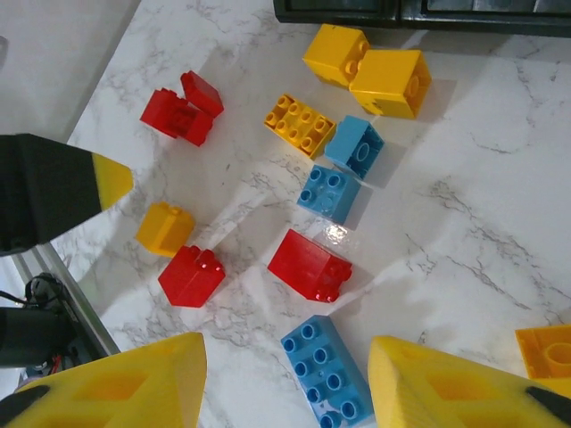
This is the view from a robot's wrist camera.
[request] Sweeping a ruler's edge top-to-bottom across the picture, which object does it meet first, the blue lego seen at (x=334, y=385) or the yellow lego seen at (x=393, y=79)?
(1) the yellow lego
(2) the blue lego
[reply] 1
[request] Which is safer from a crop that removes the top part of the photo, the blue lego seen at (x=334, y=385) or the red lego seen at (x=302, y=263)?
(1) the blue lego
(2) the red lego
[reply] 1
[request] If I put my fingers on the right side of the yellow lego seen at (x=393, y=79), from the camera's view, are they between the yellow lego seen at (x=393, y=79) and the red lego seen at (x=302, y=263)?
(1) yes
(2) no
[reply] 2
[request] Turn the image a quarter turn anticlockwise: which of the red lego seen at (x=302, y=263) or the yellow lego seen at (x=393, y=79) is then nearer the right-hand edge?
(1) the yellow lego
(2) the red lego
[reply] 2
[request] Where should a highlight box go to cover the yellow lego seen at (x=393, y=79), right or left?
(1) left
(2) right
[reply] 2
